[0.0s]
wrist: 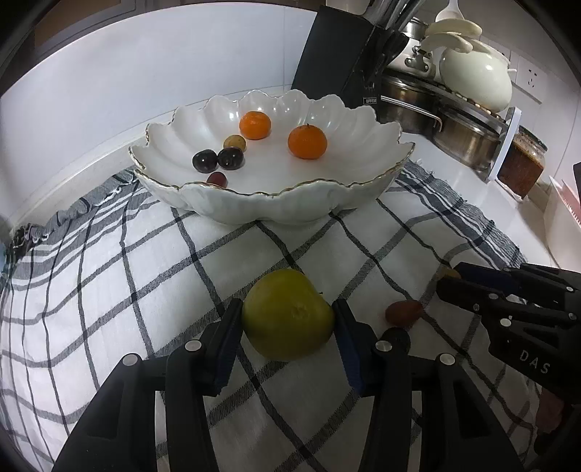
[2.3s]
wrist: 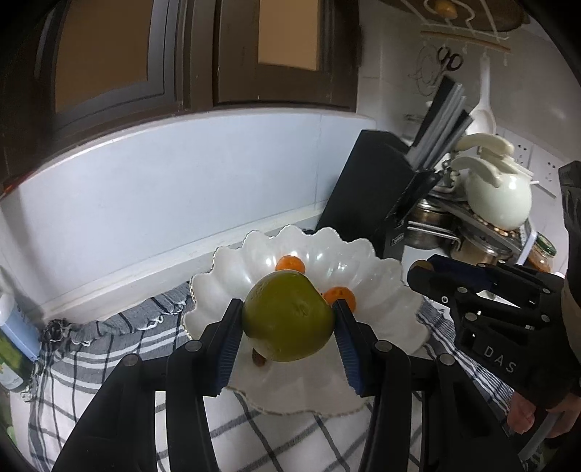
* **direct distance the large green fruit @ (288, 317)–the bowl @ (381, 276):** 0.25 metres
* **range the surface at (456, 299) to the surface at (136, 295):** 0.39 metres
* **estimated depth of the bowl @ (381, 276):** 0.30 metres
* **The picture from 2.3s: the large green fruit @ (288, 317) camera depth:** 0.09 metres
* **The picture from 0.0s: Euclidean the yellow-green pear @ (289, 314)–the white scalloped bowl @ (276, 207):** 0.06 metres
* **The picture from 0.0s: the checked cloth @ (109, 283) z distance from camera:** 0.15 metres
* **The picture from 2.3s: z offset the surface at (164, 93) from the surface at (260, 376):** 0.08 metres
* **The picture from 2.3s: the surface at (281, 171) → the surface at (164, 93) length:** 0.28 metres
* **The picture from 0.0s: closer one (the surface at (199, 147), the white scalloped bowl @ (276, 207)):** the white scalloped bowl @ (276, 207)
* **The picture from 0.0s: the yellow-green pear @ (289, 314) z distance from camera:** 0.09 metres
